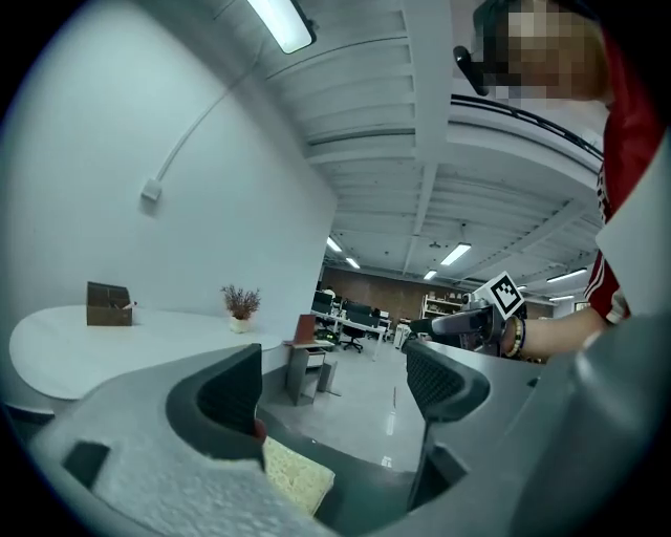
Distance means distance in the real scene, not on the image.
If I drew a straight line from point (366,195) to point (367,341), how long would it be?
Approx. 464.6 centimetres
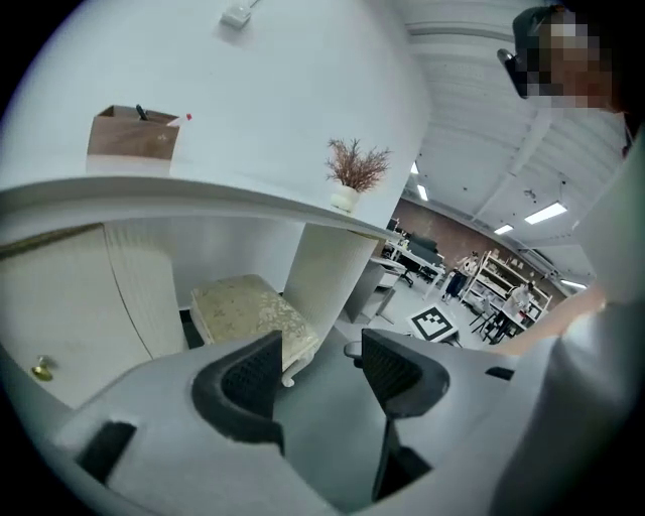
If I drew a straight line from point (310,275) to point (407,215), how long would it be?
Approx. 669.7 centimetres
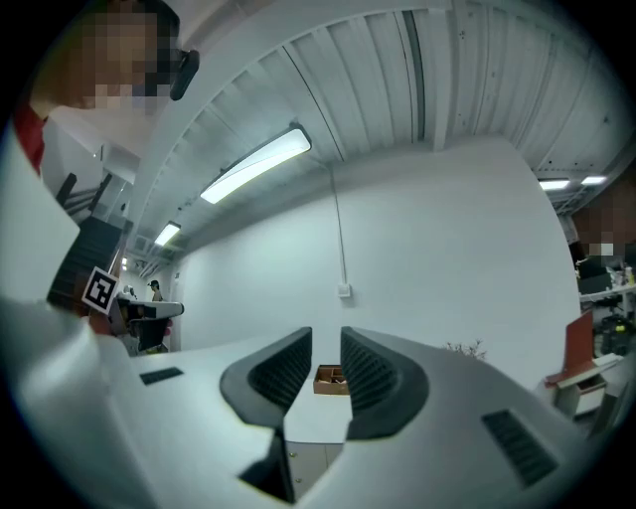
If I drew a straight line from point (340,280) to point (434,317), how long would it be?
Approx. 67.1 centimetres
